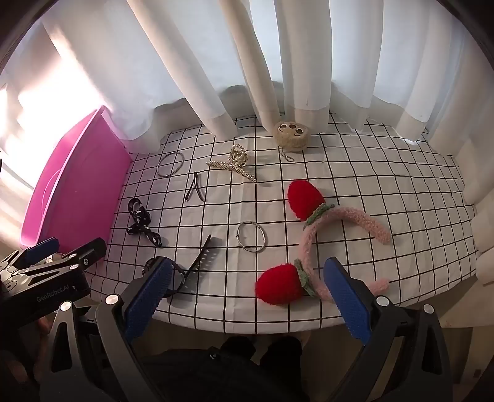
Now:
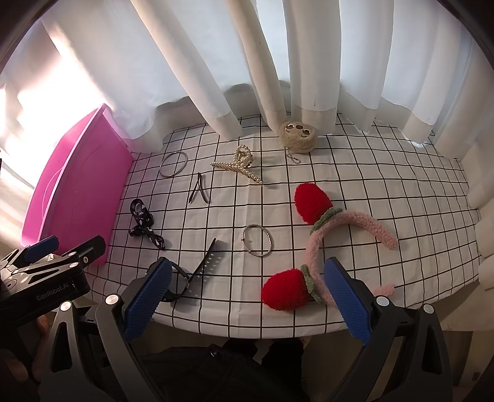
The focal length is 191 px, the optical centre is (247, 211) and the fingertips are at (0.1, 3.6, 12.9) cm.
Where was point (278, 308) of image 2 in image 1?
[272, 302]
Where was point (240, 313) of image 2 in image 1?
[235, 308]
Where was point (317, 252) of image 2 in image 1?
[310, 247]
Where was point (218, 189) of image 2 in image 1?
[213, 187]
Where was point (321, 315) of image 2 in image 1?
[315, 310]
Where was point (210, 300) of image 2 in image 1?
[206, 296]
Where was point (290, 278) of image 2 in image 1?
[283, 272]
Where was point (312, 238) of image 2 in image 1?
[305, 233]
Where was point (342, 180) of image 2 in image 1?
[335, 177]
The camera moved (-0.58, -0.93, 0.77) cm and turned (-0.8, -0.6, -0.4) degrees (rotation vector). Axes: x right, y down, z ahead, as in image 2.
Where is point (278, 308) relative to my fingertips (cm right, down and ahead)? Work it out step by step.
Match in image 1: (272, 302)
Lens distortion: too large to triangulate
Depth ≈ 22.6 cm
Right of the camera ≈ 4.1 cm
Down from the camera ≈ 12.8 cm
Offset = (right, down, depth) - fingertips = (4.1, 12.8, 22.6) - (0.1, 3.6, 12.9) = (4.0, 9.2, 9.7) cm
Would the fingertips close on that exact spot? no
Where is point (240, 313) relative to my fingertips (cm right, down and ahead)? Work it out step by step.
Match in image 1: (235, 308)
Lens distortion: too large to triangulate
Depth ≈ 25.2 cm
Right of the camera ≈ -1.1 cm
Down from the camera ≈ 15.0 cm
Offset = (right, down, depth) - fingertips = (-1.1, 15.0, 25.2) - (0.1, 3.6, 12.9) = (-1.2, 11.4, 12.3) cm
Would the fingertips close on that exact spot? no
